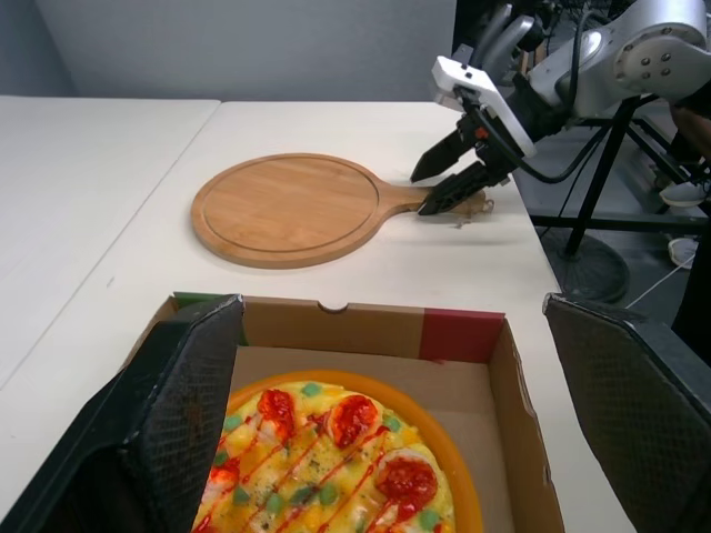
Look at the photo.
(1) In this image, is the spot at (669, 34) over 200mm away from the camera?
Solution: Yes.
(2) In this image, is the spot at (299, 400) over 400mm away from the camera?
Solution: No.
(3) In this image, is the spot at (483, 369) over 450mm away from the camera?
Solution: No.
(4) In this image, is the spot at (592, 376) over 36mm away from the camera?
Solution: Yes.
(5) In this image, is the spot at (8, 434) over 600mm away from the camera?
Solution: No.
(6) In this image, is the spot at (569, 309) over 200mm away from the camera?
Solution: No.
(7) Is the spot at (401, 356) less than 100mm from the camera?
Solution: No.
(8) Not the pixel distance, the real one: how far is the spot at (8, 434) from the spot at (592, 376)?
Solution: Roughly 336mm in a straight line.
